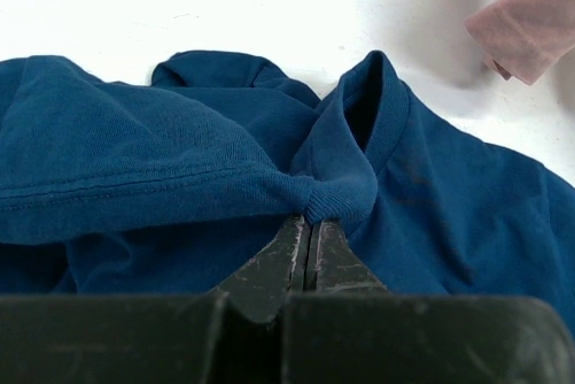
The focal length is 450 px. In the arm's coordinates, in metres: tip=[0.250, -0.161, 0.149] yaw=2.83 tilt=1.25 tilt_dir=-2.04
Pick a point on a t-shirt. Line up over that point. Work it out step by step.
T-shirt: at (115, 187)
Where the gripper would land: (227, 264)
Error right in the picture ~ -0.062 m
Error up in the picture ~ 0.010 m
Picture right, in the arm's axes = (cos(yaw), sin(yaw)) = (cos(2.83), sin(2.83)) = (-0.952, 0.307)
Picture up, in the arm's axes = (-sin(yaw), cos(yaw)) = (-0.307, -0.952)
Move = error right * picture right + error up * picture up = -0.062 * (-0.952, 0.307) + 0.010 * (-0.307, -0.952) = (0.056, -0.029) m
Target = tip + move = (0.250, -0.161) + (0.056, -0.029) = (0.306, -0.190) m
Distance to move = sqrt(0.056**2 + (-0.029)**2) = 0.063 m
Lined up before moving (within 0.02 m)? 0.063 >= 0.02, so no
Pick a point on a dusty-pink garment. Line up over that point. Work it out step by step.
Dusty-pink garment: at (551, 13)
Where the gripper would land: (227, 264)
Error right in the picture ~ 0.153 m
Error up in the picture ~ 0.142 m
Picture right, in the arm's axes = (cos(yaw), sin(yaw)) = (cos(2.83), sin(2.83)) = (-0.952, 0.307)
Picture up, in the arm's axes = (-sin(yaw), cos(yaw)) = (-0.307, -0.952)
Move = error right * picture right + error up * picture up = 0.153 * (-0.952, 0.307) + 0.142 * (-0.307, -0.952) = (-0.189, -0.088) m
Target = tip + move = (0.250, -0.161) + (-0.189, -0.088) = (0.061, -0.249) m
Distance to move = sqrt((-0.189)**2 + (-0.088)**2) = 0.208 m
Lined up before moving (within 0.02 m)? 0.208 >= 0.02, so no
